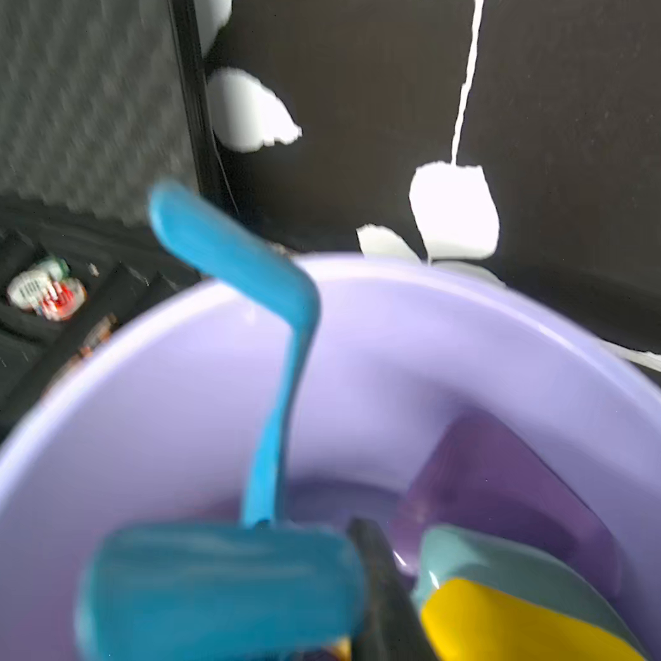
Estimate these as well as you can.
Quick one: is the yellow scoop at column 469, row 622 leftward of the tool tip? no
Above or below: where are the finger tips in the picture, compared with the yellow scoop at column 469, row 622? above
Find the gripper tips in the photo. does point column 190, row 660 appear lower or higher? lower
